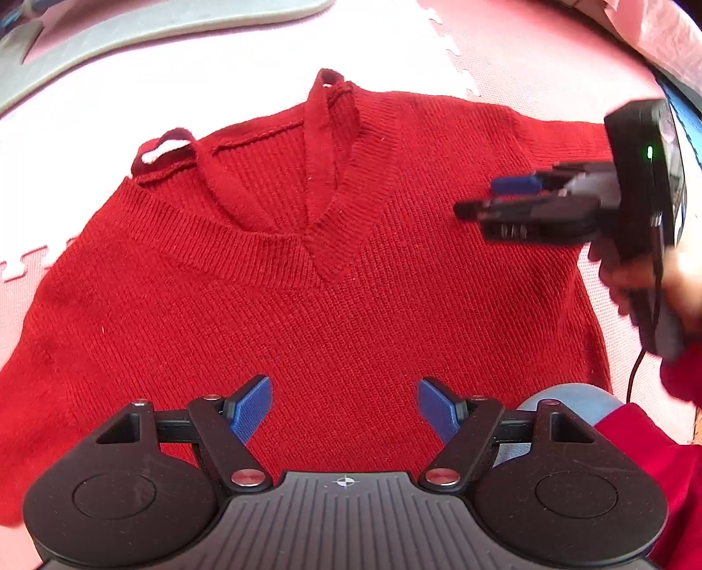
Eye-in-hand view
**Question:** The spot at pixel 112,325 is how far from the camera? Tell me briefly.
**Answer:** It's about 0.221 meters away.

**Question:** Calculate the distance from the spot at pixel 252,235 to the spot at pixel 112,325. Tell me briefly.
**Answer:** It comes to 0.146 meters.

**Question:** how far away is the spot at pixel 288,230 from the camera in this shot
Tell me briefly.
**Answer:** Roughly 0.263 meters.

